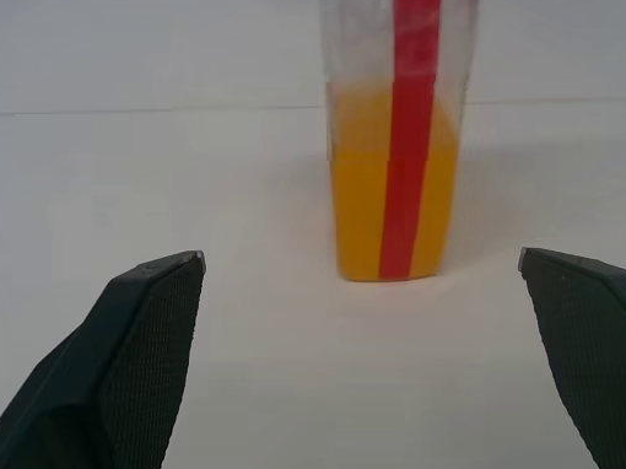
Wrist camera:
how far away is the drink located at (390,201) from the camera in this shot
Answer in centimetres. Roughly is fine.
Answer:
16
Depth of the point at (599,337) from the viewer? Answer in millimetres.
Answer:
75
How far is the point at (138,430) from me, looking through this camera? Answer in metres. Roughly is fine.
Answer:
0.07
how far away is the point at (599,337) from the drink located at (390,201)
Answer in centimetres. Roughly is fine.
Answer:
9
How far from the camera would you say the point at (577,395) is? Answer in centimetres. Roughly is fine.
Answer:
8
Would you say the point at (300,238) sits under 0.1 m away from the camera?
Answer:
no
